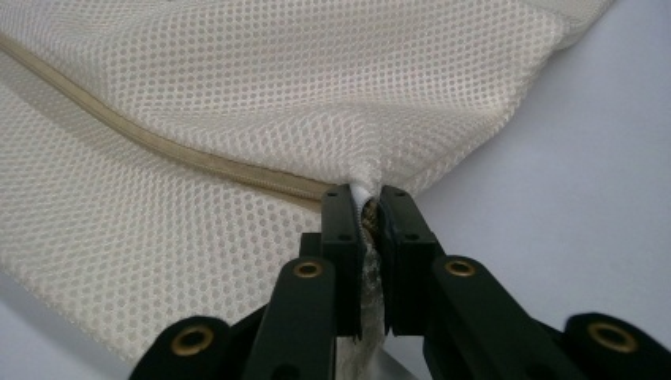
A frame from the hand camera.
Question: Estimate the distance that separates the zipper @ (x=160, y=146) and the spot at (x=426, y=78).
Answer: Straight-line distance, the zipper @ (x=160, y=146) to the spot at (x=426, y=78): 0.130 m.

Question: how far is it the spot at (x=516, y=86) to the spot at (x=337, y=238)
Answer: The vector from the spot at (x=516, y=86) to the spot at (x=337, y=238) has a length of 0.144 m.

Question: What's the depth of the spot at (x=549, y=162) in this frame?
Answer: The distance between the lens and the spot at (x=549, y=162) is 0.185 m.

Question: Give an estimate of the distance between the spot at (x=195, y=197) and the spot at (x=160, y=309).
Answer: The distance of the spot at (x=195, y=197) from the spot at (x=160, y=309) is about 0.047 m.

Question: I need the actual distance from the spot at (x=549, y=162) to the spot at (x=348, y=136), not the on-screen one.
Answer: The segment joining the spot at (x=549, y=162) and the spot at (x=348, y=136) has a length of 0.126 m.

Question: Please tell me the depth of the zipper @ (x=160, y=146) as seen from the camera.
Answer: Looking through the camera, the zipper @ (x=160, y=146) is about 0.154 m away.

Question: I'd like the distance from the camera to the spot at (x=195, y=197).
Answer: In this image, the depth of the spot at (x=195, y=197) is roughly 0.138 m.

